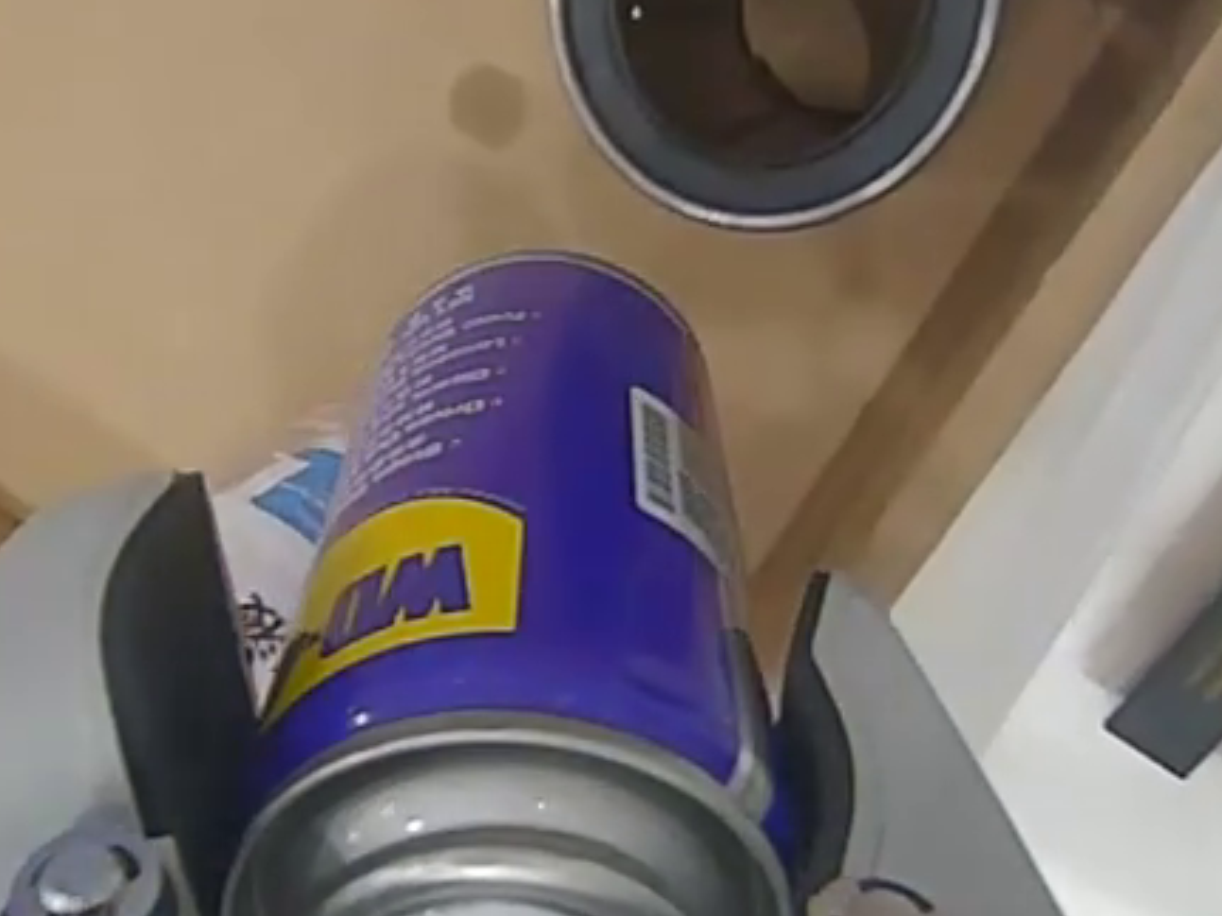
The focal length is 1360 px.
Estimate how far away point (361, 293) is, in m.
0.255
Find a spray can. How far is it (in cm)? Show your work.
Position in the image: (508, 906)
Edge pixels: (258, 799), (763, 742)
Size in pixels = sqrt((763 - 258)^2 + (799 - 742)^2) = 508 px
Physical size ≈ 3.9 cm
Depth = focal length * physical size / size in pixels = 1360 * 3.9 / 508 = 10.4 cm
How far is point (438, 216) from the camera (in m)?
0.244
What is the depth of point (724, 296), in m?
0.228
